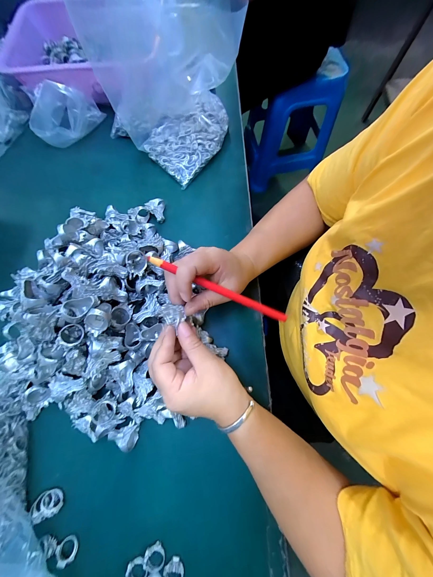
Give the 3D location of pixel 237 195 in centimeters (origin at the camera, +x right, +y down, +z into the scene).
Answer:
(3.7, -16.4, 37.1)

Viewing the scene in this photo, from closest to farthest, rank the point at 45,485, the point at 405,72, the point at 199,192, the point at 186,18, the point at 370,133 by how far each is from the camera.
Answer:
the point at 370,133
the point at 186,18
the point at 45,485
the point at 199,192
the point at 405,72

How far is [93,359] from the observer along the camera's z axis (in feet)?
0.827

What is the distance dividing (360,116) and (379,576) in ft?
5.471

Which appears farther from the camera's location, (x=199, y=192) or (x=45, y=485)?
(x=199, y=192)

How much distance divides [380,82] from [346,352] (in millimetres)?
1571

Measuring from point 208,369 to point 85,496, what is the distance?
0.776ft

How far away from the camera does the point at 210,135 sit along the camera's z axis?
1.225 ft

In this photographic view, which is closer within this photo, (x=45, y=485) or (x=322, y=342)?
(x=322, y=342)

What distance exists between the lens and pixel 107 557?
0.238 metres

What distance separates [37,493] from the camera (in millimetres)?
255

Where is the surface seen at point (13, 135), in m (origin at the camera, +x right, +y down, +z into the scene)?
(-0.419, -0.316, 0.436)

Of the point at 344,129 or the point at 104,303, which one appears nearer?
the point at 104,303

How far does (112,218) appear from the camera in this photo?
1.144 ft

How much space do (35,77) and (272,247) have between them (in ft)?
1.771

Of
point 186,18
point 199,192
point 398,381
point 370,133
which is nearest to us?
point 398,381

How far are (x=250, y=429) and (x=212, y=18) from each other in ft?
1.463

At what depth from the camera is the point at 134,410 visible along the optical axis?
265 millimetres

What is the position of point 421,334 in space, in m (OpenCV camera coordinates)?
(0.144, 0.032, 0.148)

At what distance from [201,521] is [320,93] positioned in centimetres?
120.0

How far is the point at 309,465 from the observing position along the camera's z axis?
0.218 metres

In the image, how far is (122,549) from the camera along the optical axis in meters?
0.241

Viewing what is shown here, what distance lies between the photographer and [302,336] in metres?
0.255
